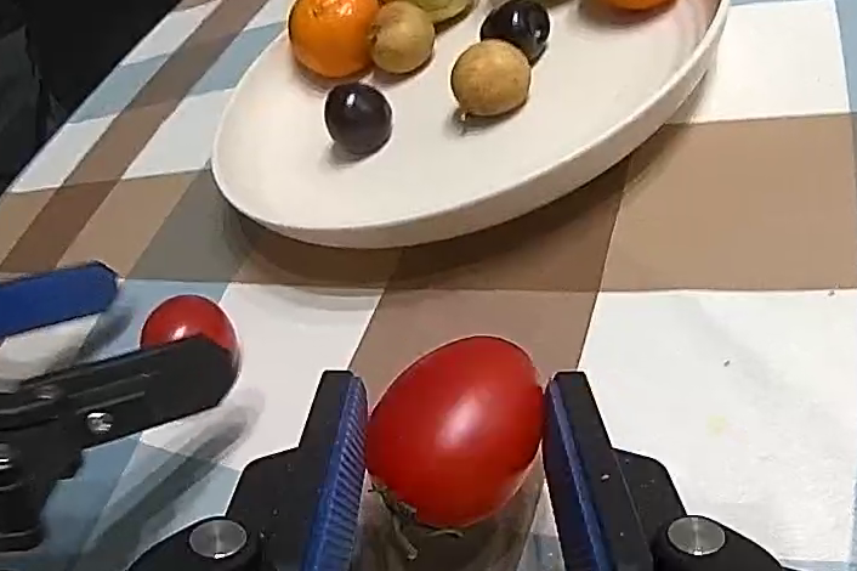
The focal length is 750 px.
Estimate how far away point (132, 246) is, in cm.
30.2
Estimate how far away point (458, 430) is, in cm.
11.2
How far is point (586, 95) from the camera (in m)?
0.241
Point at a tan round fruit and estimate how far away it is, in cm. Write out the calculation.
Pixel: (493, 74)
Edge pixels: (450, 78), (529, 78)
Size in pixels = 529 - 450 = 79 px
Real size ≈ 2.6 cm
Distance from the camera = focal length · real size / size in pixels = 750 · 2.6 / 79 = 24.7 cm
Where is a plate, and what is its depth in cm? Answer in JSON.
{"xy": [614, 74], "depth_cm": 24.3}
